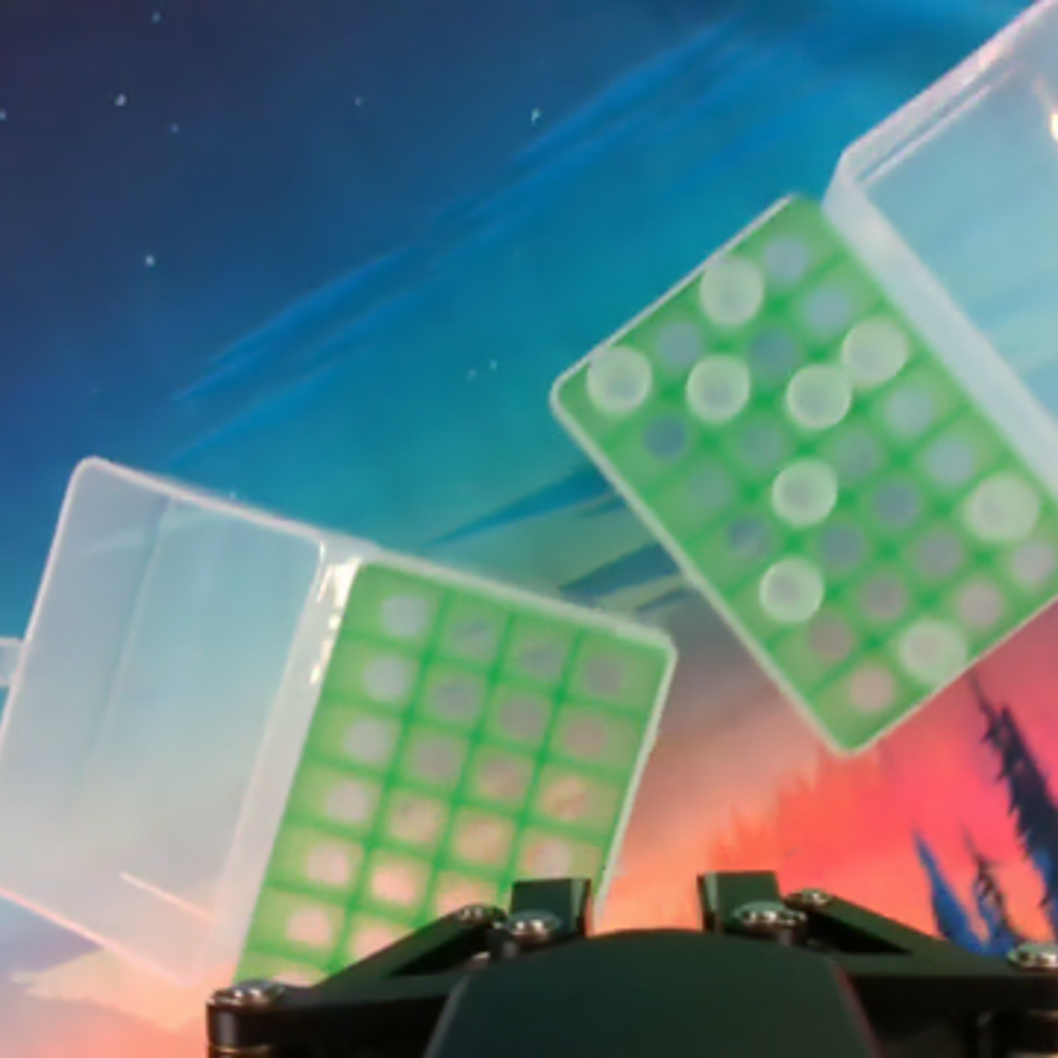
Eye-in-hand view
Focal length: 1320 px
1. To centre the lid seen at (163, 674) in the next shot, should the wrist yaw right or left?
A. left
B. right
A
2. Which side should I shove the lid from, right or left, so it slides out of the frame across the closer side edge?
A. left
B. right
B
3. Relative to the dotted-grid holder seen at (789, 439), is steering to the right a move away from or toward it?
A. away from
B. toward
B
